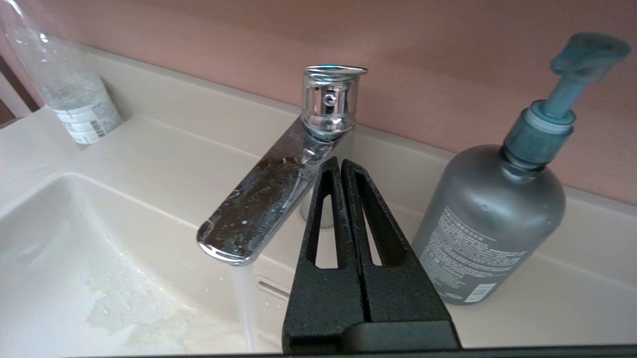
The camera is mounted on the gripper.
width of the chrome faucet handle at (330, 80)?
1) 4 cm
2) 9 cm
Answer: 1
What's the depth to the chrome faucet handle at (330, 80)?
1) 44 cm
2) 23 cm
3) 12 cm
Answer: 2
